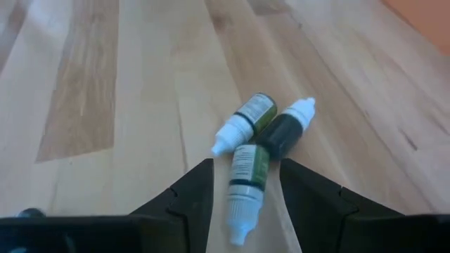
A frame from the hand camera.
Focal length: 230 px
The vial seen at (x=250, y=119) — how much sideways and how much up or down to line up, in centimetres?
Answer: 0.4 cm to the right, 1.4 cm up
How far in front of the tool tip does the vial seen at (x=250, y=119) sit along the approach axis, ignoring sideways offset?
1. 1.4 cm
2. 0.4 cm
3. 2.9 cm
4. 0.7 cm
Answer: 3
